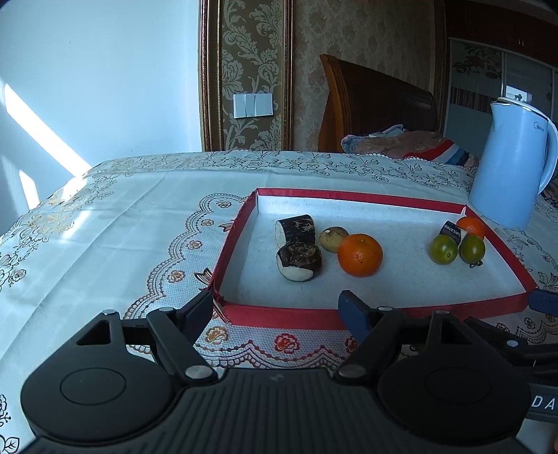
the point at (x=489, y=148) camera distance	34.5 cm
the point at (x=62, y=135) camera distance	56.1 cm
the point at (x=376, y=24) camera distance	118.5 cm
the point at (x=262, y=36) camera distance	76.7 cm
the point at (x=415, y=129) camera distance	172.9 cm
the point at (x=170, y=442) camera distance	3.5 cm
